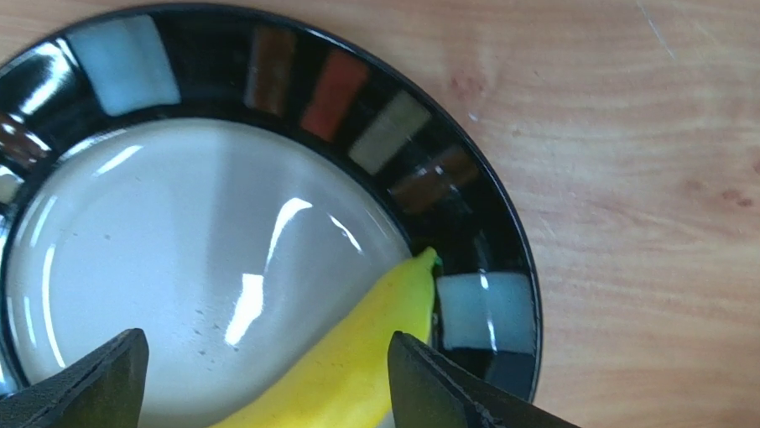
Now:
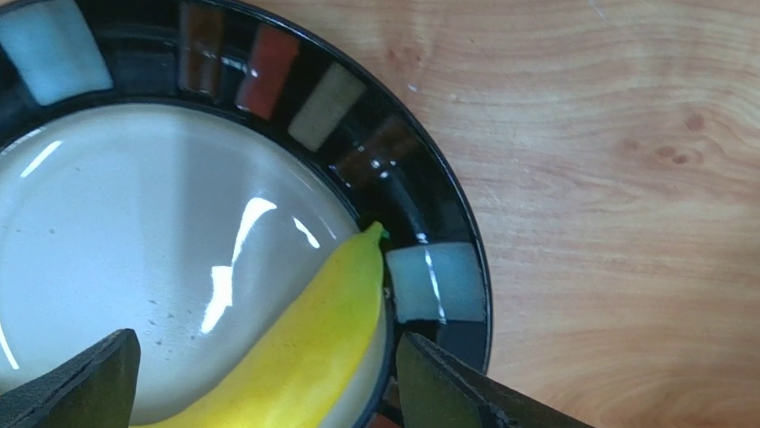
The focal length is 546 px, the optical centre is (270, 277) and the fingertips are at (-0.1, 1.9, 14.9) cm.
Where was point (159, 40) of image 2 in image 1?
[230, 60]
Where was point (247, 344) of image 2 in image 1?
[291, 360]
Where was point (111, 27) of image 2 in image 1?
[185, 45]
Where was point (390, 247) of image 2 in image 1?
[442, 273]
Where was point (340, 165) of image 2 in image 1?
[397, 190]
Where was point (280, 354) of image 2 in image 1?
[325, 372]
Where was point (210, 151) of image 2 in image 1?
[270, 169]
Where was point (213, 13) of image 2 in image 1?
[285, 36]
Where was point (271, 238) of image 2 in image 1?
[322, 257]
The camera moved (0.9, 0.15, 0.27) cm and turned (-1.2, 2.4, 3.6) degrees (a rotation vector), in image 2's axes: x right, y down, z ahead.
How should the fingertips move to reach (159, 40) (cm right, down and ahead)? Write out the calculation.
Same point in image 1: (230, 60)
Lens distortion: small
With the camera's turn undone = (230, 60) rotated by (1.2, -2.4, -3.6) degrees = (192, 49)
Shift in x = 192 − 159 = 33 px
Pixels from centre = 192 − 270 = -78 px
Depth = (focal length × move right − pixels from centre × move ahead) / shift = (546 × 0.9 − (-78) × 0.27) / 33 = (491.4 − (-21.06)) / 33 = 512.46 / 33 = 15.5 cm
Right of the camera = (x − centre x) × depth / focal length = (159 − 270) × 15.5 / 546 = -3.2 cm
Down from the camera = (y − centre y) × depth / focal length = (40 − 277) × 15.5 / 546 = -6.7 cm
Offset = (right, down, depth) − fingertips = (-3.2, -6.7, 15.5) − (-0.1, 1.9, 14.9) = (-3.1, -8.6, 0.6) cm
Would closing now pinch that exact spot? no
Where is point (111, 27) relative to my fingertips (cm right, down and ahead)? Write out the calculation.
Same point in image 1: (185, 45)
Lens distortion: small
With the camera's turn undone = (185, 45) rotated by (1.2, -2.4, -3.6) degrees = (145, 36)
Shift in x = 145 − 111 = 34 px
Pixels from centre = 145 − 270 = -125 px
Depth = (focal length × move right − pixels from centre × move ahead) / shift = (546 × 0.9 − (-125) × 0.27) / 34 = (491.4 − (-33.75)) / 34 = 525.15 / 34 = 15.4 cm
Right of the camera = (x − centre x) × depth / focal length = (111 − 270) × 15.4 / 546 = -4.5 cm
Down from the camera = (y − centre y) × depth / focal length = (27 − 277) × 15.4 / 546 = -7.1 cm
Offset = (right, down, depth) − fingertips = (-4.5, -7.1, 15.4) − (-0.1, 1.9, 14.9) = (-4.4, -9.0, 0.5) cm
Would closing now pinch that exact spot? no
